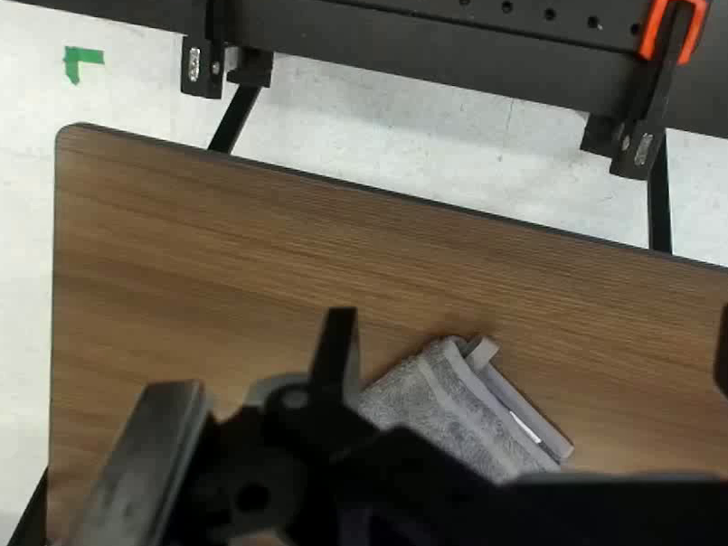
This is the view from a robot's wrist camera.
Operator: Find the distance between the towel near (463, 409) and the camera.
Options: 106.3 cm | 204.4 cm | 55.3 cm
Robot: 55.3 cm
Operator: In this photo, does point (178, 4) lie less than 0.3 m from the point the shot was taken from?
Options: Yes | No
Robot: No
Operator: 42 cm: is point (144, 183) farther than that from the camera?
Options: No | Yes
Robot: Yes
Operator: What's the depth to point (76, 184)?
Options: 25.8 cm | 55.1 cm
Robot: 55.1 cm
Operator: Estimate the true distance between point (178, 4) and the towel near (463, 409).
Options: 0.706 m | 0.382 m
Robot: 0.382 m
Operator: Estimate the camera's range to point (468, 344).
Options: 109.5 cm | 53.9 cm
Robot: 53.9 cm
